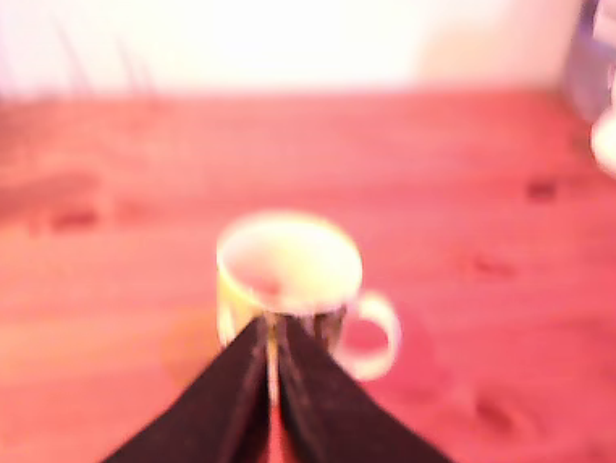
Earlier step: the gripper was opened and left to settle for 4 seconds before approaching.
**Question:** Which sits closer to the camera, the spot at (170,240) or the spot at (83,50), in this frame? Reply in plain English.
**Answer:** The spot at (170,240) is in front.

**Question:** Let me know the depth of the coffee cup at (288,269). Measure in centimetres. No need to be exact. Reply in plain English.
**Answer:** 46 cm from the camera.

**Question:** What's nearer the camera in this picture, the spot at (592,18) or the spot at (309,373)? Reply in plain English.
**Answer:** The spot at (309,373) is nearer.

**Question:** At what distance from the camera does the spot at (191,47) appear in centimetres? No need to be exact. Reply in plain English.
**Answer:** It's 72 cm away.

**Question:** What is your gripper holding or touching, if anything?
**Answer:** My dark gripper tips are right at the near side of the mug, but I can't tell for certain whether they are touching or gripping it.

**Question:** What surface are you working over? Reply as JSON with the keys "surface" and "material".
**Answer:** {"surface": "table or countertop", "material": "wood"}

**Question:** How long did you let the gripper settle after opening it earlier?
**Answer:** I let the gripper settle for 4 seconds.

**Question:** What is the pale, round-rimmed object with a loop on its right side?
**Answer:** A mug

